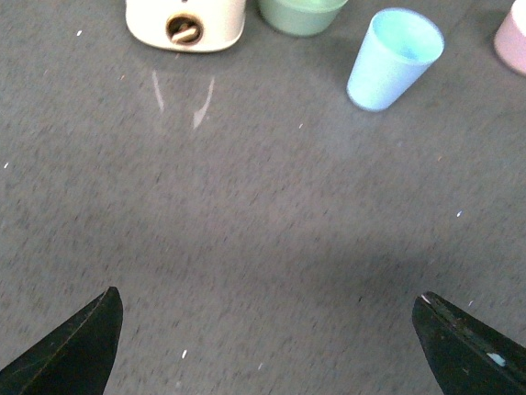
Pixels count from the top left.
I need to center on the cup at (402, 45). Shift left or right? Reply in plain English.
For the cup at (402, 45), it's right.
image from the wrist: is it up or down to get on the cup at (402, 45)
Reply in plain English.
Move up in the image.
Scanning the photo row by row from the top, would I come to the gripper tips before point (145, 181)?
No.
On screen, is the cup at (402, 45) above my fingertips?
Yes.
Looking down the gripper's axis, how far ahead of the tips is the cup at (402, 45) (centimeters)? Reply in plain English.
36.1cm from the fingertips.
